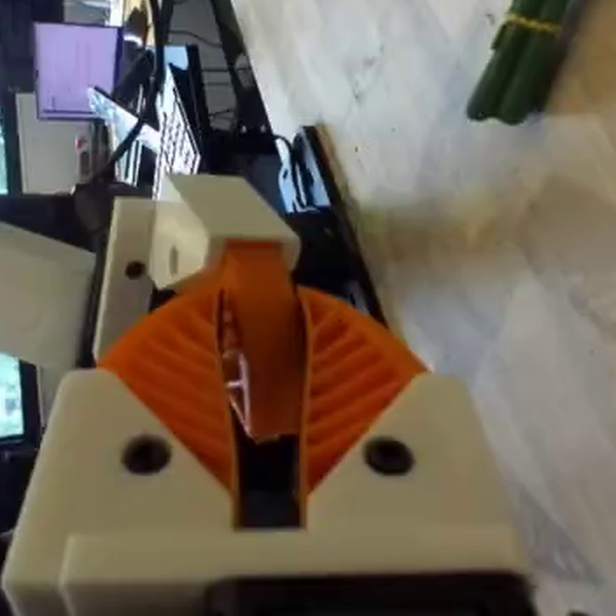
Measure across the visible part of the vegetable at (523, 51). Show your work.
True size ≈ 3.0 cm
Opposite edges: (494, 39), (561, 66)
Size in the image = √((561 - 494)² + (66 - 39)²) = 72 px
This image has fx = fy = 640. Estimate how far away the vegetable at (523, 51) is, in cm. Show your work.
Depth = focal length · true size / size in the image = 640 · 3.0 / 72 = 26.7 cm
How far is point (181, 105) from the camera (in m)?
0.700
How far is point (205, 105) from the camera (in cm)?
67.6
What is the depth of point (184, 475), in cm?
10.8
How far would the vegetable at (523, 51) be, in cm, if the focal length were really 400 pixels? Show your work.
Depth = focal length · true size / size in the image = 400 · 3.0 / 72 = 16.7 cm
